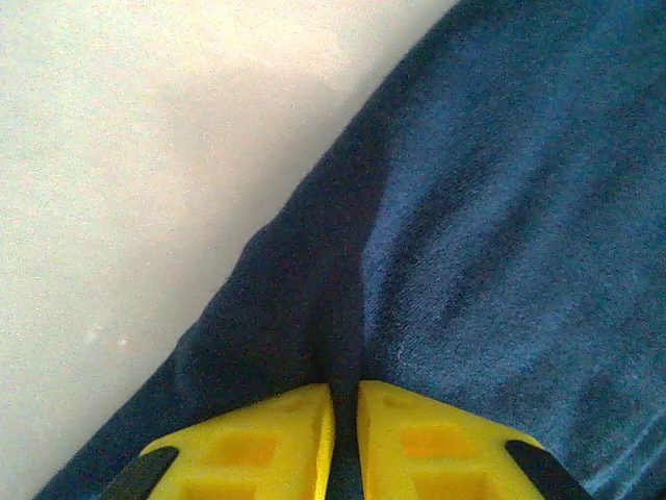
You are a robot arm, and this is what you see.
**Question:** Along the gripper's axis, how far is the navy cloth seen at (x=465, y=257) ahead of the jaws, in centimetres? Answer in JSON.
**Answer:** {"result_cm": 1.7}

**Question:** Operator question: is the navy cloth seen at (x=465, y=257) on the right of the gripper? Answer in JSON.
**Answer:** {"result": true}

